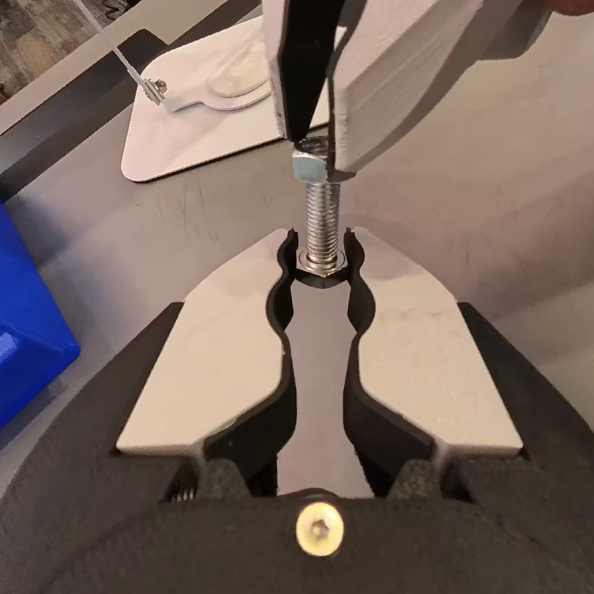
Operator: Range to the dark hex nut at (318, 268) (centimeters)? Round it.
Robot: 11 centimetres
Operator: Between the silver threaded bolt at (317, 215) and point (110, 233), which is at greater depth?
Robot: point (110, 233)
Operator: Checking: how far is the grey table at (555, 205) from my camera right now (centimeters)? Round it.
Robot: 18 centimetres
